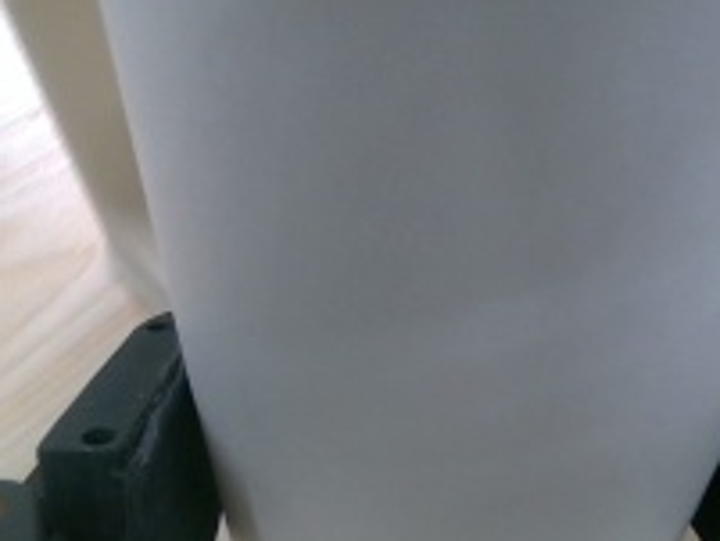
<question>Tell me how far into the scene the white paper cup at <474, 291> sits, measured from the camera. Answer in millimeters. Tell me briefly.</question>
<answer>The camera is separated from the white paper cup at <474, 291> by 50 millimeters.</answer>
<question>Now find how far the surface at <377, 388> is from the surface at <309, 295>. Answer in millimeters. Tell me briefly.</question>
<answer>Taking depth into account, the surface at <309, 295> and the surface at <377, 388> are 9 millimeters apart.</answer>
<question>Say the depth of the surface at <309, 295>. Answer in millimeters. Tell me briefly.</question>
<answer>The surface at <309, 295> sits 54 millimeters from the camera.</answer>
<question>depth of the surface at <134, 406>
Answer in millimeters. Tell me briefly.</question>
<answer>The z-distance from the camera to the surface at <134, 406> is 73 millimeters.</answer>
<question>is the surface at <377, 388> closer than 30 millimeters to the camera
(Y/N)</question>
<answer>N</answer>
